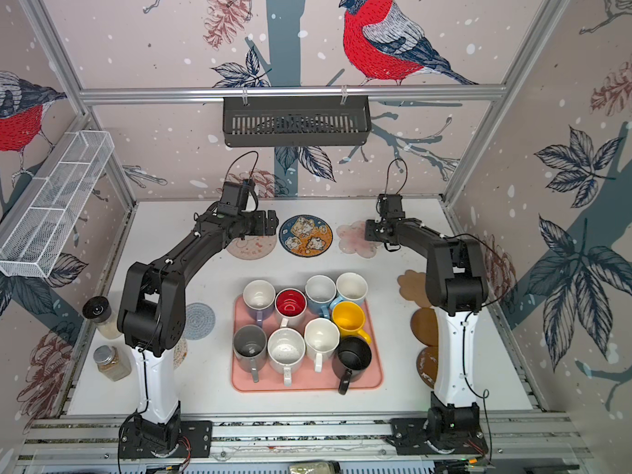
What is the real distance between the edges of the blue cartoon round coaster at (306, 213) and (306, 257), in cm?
17.1
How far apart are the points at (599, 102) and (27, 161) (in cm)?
123.6
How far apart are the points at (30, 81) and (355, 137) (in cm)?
82.5
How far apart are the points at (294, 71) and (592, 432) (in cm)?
113.2
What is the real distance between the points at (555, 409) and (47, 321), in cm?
126.5
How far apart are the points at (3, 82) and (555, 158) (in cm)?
124.7
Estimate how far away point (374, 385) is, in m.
0.81
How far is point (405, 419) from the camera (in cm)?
76.4
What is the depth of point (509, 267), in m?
0.95
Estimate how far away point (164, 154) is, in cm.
112.7
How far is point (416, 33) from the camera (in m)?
0.86
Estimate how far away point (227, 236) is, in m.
0.71
